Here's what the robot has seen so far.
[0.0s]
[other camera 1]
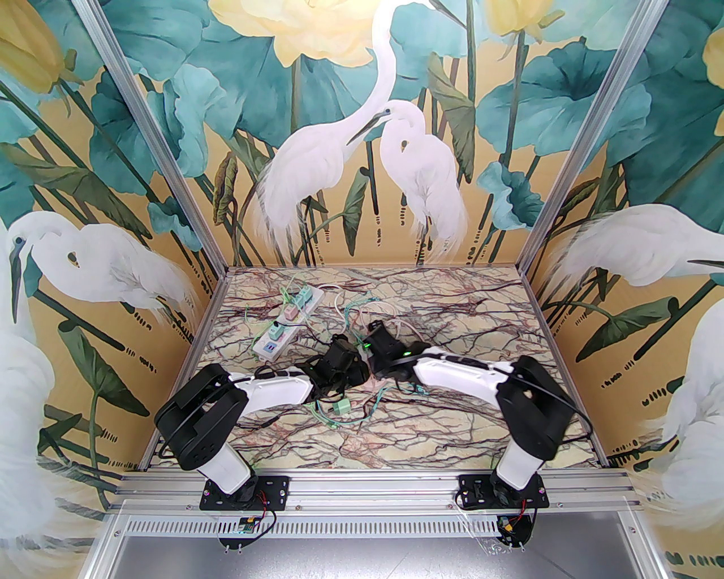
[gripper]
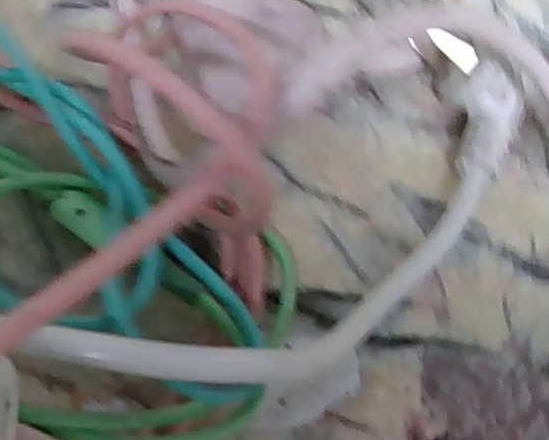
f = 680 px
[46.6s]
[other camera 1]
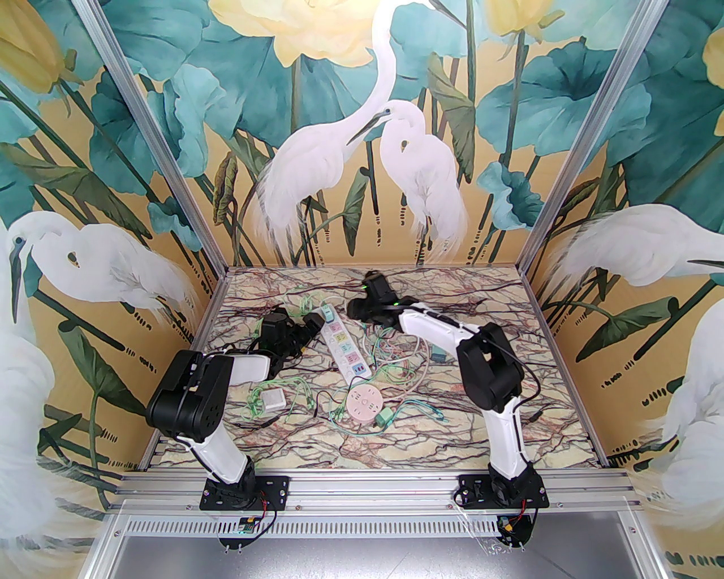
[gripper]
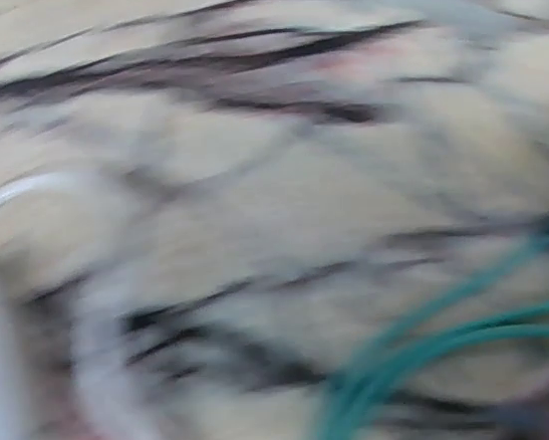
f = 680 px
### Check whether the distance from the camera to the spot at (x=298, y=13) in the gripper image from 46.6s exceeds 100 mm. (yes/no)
Yes.

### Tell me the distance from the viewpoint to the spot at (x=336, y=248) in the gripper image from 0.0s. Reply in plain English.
In camera coordinates, the spot at (x=336, y=248) in the gripper image from 0.0s has a depth of 177 mm.

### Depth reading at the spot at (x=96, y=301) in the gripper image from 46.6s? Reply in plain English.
The distance from the camera to the spot at (x=96, y=301) in the gripper image from 46.6s comes out to 221 mm.

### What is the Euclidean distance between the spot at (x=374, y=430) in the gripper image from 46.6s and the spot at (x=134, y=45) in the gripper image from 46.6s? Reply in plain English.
The distance from the spot at (x=374, y=430) in the gripper image from 46.6s to the spot at (x=134, y=45) in the gripper image from 46.6s is 175 mm.

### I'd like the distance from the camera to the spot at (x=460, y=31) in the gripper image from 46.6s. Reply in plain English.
The distance from the camera to the spot at (x=460, y=31) in the gripper image from 46.6s comes out to 241 mm.

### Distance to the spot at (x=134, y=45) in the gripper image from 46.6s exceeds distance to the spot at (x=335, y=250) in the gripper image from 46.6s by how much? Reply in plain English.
The additional distance from the camera to the spot at (x=134, y=45) in the gripper image from 46.6s, beyond the spot at (x=335, y=250) in the gripper image from 46.6s, is 54 mm.

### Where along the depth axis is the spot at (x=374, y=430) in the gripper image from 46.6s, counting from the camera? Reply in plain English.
The camera sees the spot at (x=374, y=430) in the gripper image from 46.6s at a depth of 187 mm.

